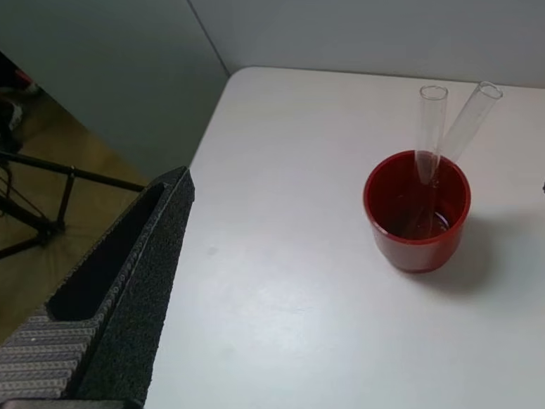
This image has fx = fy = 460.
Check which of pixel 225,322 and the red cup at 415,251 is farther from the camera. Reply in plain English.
Measured from the camera, the farther of pixel 225,322 and the red cup at 415,251 is pixel 225,322.

